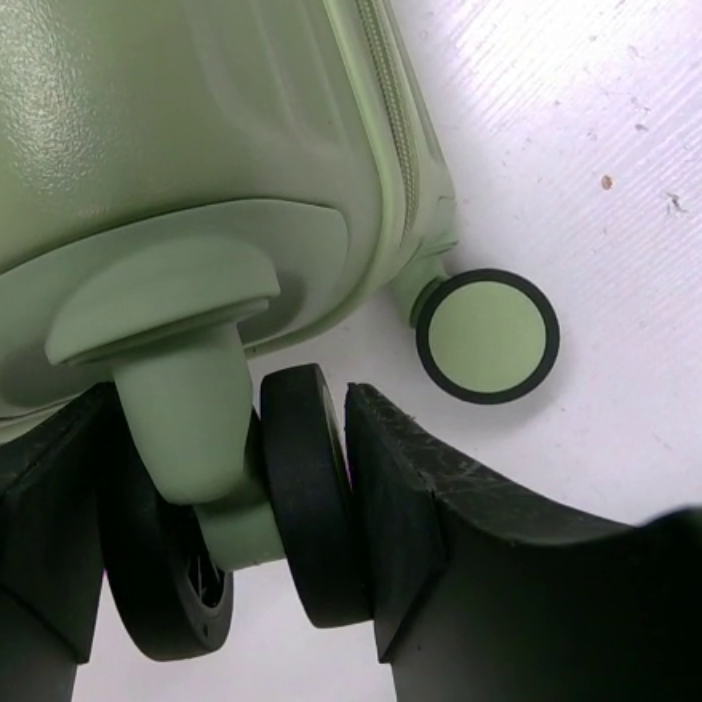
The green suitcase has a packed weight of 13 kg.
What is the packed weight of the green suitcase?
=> 13 kg
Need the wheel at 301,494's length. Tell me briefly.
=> around 0.052 m
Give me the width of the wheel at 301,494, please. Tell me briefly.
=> Approximately 0.014 m.
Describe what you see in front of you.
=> A green suitcase with a zipper and black-rimmed wheels rests on a pale, slightly dirty surface. My two black gripper fingers are on either side of one of its double wheels, while another wheel sticks out to the right.
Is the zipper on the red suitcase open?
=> The suitcase is green, not red, and the part of its zipper I can see looks closed.
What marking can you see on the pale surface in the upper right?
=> It has fine streaky lines, with a few small brown specks scattered on it.
